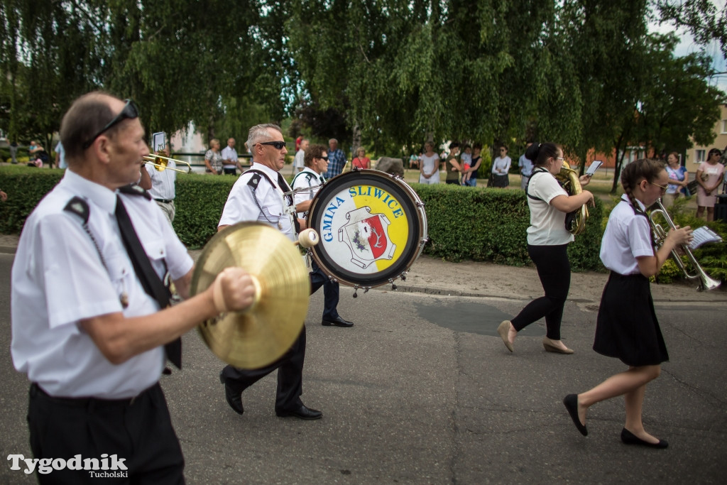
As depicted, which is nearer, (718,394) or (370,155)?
(718,394)

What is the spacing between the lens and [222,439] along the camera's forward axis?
3.76 meters

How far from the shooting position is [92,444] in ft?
5.89

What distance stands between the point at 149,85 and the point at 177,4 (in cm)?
227

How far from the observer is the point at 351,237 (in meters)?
4.31

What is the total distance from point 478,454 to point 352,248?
1587mm

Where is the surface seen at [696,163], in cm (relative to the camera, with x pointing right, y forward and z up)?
(2710, 5009, 642)

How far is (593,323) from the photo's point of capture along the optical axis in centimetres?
661

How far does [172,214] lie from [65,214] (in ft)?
22.9

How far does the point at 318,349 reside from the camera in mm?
5453

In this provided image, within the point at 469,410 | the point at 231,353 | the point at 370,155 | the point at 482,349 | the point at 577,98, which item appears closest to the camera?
the point at 231,353

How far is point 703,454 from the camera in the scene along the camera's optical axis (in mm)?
3668

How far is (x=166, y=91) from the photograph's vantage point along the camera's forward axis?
16.7 meters

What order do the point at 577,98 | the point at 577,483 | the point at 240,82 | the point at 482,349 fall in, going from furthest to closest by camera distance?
the point at 240,82
the point at 577,98
the point at 482,349
the point at 577,483

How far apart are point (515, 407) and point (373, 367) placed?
4.01 feet

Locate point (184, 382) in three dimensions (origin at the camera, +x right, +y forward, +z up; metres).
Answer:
(-1.34, 4.60, -1.05)

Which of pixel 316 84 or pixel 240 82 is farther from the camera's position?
pixel 240 82

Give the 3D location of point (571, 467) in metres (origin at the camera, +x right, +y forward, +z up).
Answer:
(1.18, 3.50, -1.28)

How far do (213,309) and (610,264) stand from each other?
9.06 feet

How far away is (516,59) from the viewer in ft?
46.0

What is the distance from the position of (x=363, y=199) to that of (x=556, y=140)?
12.0m

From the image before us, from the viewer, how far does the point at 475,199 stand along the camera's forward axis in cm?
932
